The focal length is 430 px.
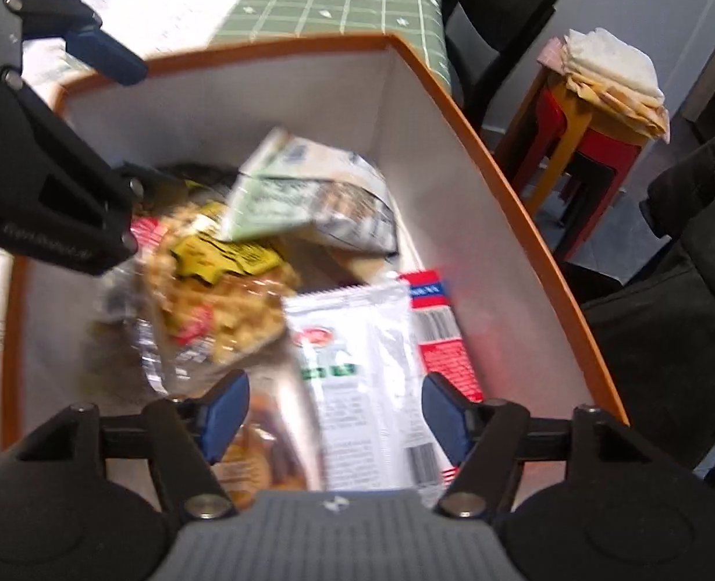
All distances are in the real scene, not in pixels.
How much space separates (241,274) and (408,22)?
42.9 cm

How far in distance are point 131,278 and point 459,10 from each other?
881 millimetres

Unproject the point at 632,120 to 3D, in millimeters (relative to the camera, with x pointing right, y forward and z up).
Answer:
(556, 700, 334)

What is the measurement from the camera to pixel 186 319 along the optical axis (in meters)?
0.192

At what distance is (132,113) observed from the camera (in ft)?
0.731

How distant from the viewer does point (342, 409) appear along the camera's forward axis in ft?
0.628

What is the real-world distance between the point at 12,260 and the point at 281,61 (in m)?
0.184

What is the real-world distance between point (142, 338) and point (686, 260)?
0.514 meters

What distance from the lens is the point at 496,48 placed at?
1.769ft

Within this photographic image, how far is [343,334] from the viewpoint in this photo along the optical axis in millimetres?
208

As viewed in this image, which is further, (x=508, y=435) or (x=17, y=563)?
(x=508, y=435)

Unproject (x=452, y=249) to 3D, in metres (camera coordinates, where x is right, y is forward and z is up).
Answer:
(0.052, 0.235, 0.022)

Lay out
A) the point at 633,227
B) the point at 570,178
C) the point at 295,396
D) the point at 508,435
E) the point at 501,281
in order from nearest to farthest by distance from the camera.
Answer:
the point at 508,435 → the point at 501,281 → the point at 295,396 → the point at 570,178 → the point at 633,227

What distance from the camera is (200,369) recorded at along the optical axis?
187mm

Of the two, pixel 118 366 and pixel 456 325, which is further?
pixel 456 325

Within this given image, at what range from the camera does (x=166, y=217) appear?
22.0 cm

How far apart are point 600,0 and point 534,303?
1.111m

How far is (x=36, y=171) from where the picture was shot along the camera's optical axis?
0.293 ft

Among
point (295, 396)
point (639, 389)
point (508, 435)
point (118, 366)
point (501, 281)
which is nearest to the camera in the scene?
point (508, 435)

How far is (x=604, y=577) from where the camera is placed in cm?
3.9

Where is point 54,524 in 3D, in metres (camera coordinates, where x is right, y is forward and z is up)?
(-0.041, 0.043, -0.033)

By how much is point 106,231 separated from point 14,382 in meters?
0.068

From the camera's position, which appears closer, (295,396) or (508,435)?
(508,435)
